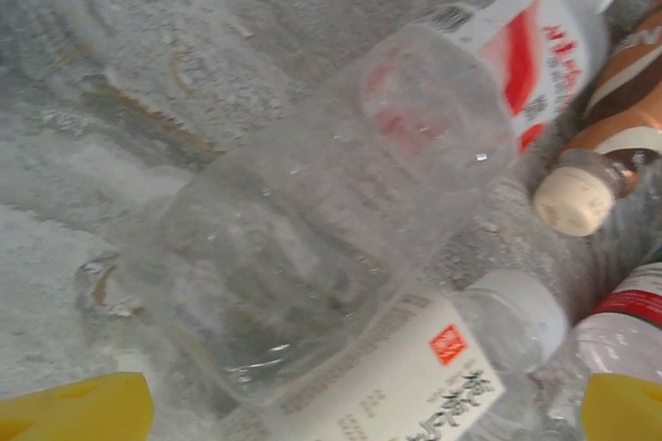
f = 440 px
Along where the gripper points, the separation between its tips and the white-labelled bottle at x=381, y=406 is 2.2 centimeters.
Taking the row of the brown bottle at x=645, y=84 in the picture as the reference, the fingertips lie below it.
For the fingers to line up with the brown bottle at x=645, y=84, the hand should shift 13.1 centimeters to the right.
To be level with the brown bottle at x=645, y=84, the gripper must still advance 14.4 centimeters.
